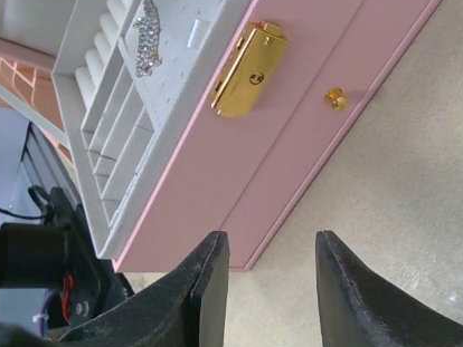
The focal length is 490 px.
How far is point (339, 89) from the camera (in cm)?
20.4
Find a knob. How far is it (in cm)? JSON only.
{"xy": [336, 98], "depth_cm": 20.2}
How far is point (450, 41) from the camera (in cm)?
19.0
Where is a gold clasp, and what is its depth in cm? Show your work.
Position in the image: (249, 70)
Opposite edges: (223, 116), (274, 23)
Span in the image = √((274 − 223)² + (116 − 23)²) = 106 px
Actual span ≈ 3.8 cm
Distance from the camera = focal length × actual span / span in the image = 490 × 3.8 / 106 = 17.6 cm
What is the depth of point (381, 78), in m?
0.210
